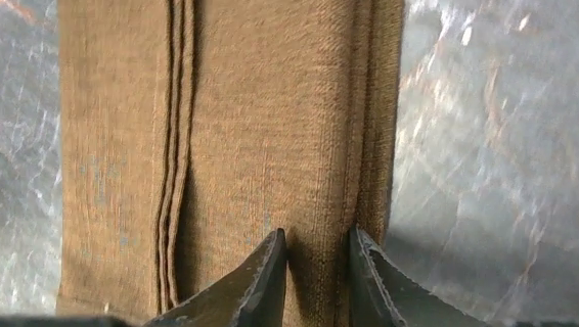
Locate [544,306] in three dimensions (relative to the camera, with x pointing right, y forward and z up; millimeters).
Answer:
(74, 121, -42)

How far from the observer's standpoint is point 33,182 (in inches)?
10.30

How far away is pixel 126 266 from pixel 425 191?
0.136m

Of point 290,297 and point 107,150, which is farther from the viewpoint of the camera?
point 107,150

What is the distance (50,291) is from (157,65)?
0.505 ft

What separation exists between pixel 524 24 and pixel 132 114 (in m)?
0.154

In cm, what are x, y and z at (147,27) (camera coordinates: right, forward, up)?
(-5.8, 19.1, 5.6)

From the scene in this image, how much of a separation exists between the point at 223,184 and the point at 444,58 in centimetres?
9.1

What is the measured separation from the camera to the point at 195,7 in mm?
183

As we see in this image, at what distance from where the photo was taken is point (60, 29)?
0.220m

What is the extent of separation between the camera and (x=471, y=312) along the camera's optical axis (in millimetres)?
132

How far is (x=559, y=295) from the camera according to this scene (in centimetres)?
11.9

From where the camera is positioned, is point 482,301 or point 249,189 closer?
point 482,301

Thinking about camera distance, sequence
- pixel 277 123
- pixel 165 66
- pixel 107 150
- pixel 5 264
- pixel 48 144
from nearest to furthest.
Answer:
pixel 277 123, pixel 165 66, pixel 107 150, pixel 48 144, pixel 5 264

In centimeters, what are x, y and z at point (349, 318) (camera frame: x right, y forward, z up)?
(2.0, 14.5, -5.2)

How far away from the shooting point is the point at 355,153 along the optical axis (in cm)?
14.2

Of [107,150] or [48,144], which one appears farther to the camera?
[48,144]

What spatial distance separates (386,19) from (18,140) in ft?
0.750

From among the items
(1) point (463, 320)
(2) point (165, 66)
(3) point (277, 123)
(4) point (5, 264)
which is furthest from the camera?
(4) point (5, 264)

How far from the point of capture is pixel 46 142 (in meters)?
0.254

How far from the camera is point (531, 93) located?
12.4 cm

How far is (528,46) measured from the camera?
0.124 metres
